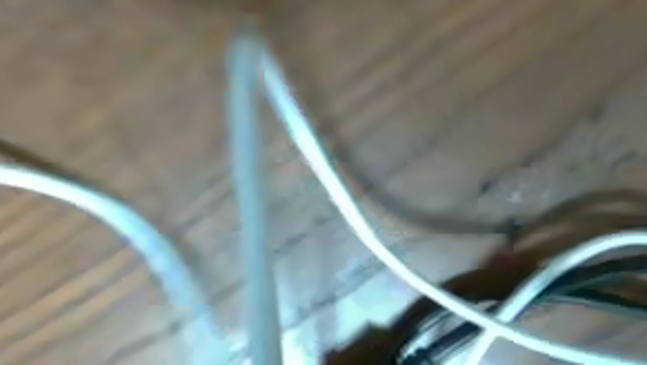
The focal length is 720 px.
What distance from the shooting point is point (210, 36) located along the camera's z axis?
0.162 metres

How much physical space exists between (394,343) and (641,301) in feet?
0.200

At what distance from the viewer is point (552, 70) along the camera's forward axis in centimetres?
16.7

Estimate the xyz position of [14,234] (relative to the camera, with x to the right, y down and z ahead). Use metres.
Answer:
(-0.076, 0.013, 0.171)

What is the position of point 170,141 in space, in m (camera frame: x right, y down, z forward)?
(-0.036, -0.010, 0.167)

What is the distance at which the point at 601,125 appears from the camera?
0.171m

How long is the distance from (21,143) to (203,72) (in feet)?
0.154

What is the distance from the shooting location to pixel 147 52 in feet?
0.531

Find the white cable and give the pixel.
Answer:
(254, 225)

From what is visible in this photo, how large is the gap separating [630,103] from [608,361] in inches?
2.55

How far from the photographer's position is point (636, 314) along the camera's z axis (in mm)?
183

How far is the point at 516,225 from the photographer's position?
0.579 ft

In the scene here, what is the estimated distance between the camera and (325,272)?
0.177 m

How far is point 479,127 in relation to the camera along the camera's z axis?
0.558 ft

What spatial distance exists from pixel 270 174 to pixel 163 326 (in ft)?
0.158
